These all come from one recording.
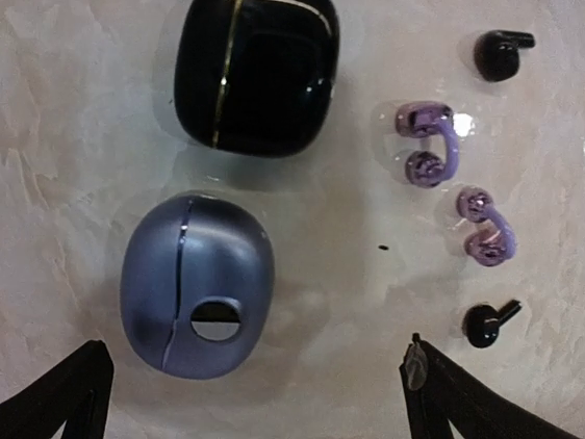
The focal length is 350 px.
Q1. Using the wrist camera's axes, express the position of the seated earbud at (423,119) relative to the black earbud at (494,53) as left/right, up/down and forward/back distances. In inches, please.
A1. 1.3 left / 1.0 down / 0.0 back

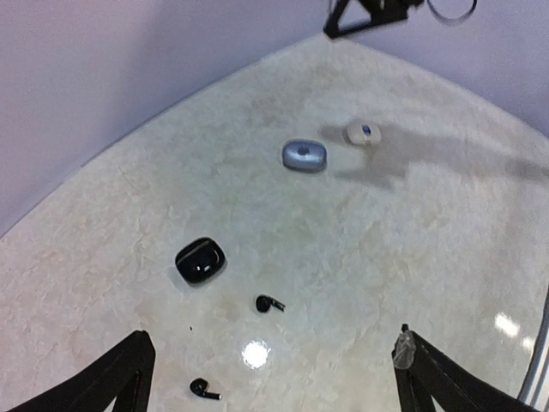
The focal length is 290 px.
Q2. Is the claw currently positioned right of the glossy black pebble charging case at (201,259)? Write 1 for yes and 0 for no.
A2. 1

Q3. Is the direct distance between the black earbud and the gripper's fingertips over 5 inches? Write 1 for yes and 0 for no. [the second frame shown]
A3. 1

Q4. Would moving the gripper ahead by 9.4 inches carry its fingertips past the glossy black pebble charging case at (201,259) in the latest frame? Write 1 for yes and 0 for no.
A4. 1

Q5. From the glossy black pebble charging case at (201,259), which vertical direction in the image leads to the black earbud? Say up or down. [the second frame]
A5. down

